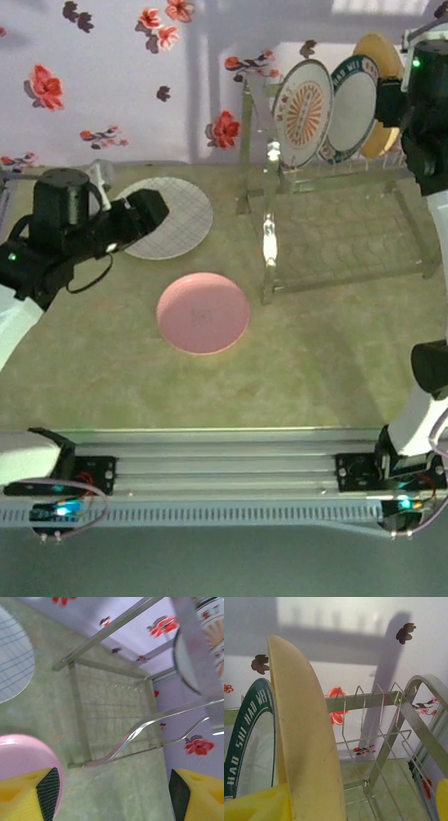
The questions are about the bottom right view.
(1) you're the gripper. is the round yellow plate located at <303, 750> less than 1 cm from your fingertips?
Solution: no
